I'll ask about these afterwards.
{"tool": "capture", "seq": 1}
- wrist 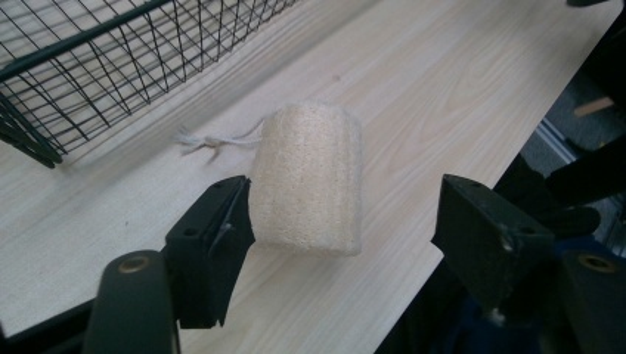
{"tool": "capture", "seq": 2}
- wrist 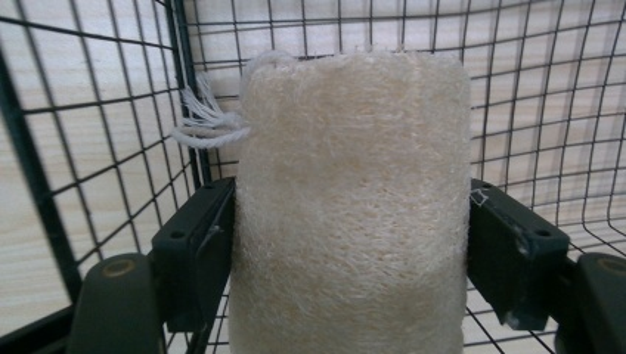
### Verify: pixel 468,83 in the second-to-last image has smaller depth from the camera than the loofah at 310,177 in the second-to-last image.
no

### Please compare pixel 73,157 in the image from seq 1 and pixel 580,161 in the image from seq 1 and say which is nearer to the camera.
pixel 73,157 in the image from seq 1

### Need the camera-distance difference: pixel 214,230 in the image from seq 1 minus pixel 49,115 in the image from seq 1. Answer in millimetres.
-110 millimetres

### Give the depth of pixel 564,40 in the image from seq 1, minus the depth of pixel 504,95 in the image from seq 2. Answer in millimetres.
207 millimetres

